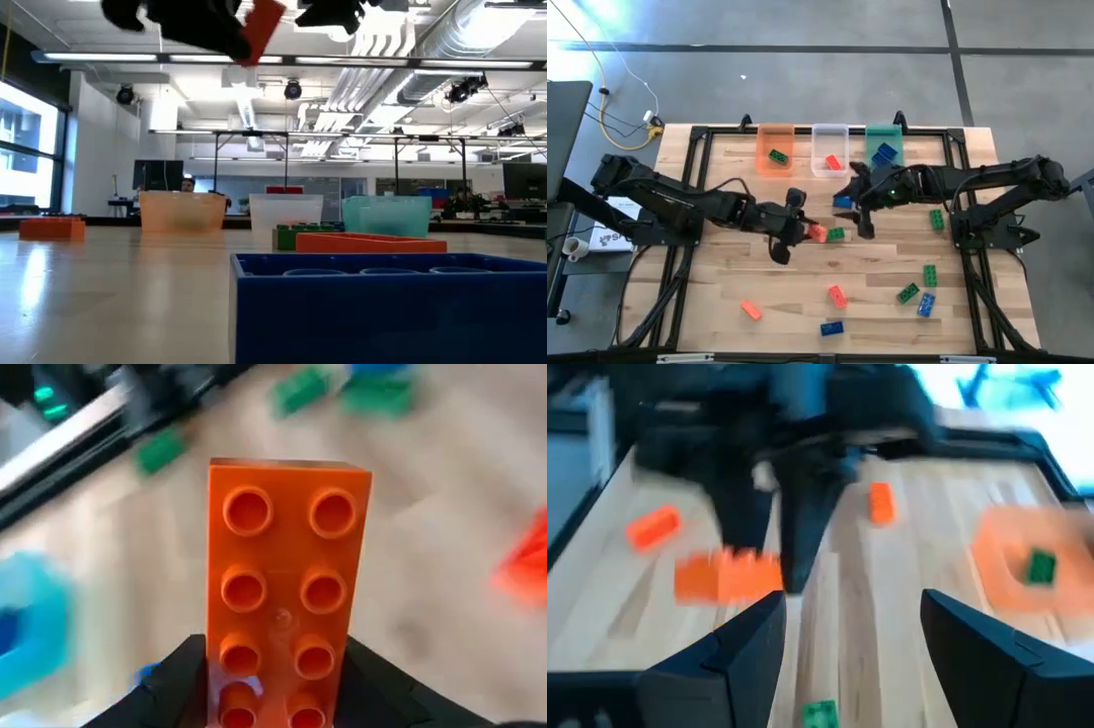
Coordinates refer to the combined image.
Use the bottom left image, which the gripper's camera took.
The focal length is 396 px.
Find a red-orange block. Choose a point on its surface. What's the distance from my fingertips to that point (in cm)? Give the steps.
Where the fingertips would meet: pixel (268, 655), depth ≈ 11.0 cm
Red-orange block: pixel (289, 595), depth ≈ 8.2 cm
Forward = object depth - fingertip depth = 8.2 - 11.0 = -2.8 cm
Right of the fingertips ≈ 0.2 cm
Down from the fingertips ≈ -1.7 cm
Distance = √(forward² + right² + down²) = √((-2.8)² + 0.2² + (-1.7)²) = 3.3 cm
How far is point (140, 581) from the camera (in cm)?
40.8
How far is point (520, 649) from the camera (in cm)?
23.4
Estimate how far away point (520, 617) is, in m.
0.24
